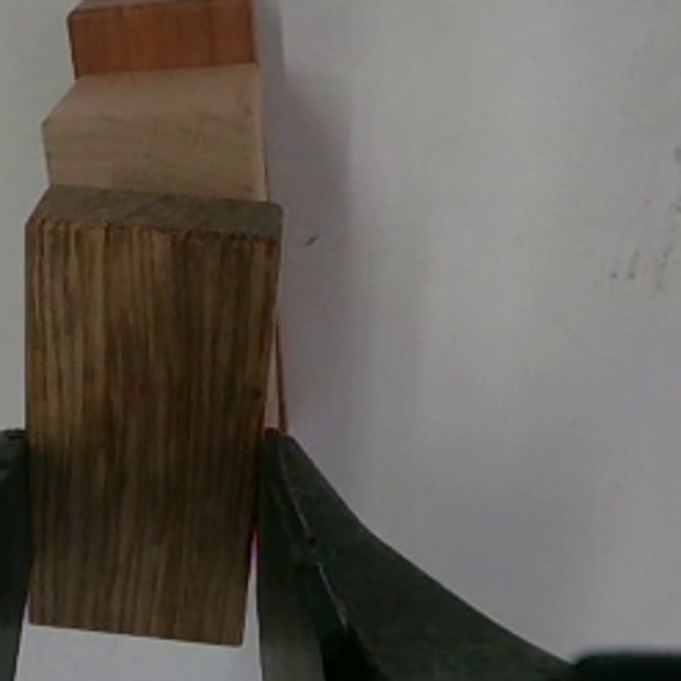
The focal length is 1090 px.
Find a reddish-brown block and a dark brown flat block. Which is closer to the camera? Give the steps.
Reddish-brown block: at (161, 31), depth ≈ 17.4 cm
Dark brown flat block: at (153, 412), depth ≈ 13.2 cm
Depths: 13.2 < 17.4
Closer: dark brown flat block
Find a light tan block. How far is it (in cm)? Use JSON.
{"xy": [155, 128], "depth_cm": 15.0}
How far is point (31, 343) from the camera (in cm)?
13.1
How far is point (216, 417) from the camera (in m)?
0.131
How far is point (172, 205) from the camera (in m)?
0.131
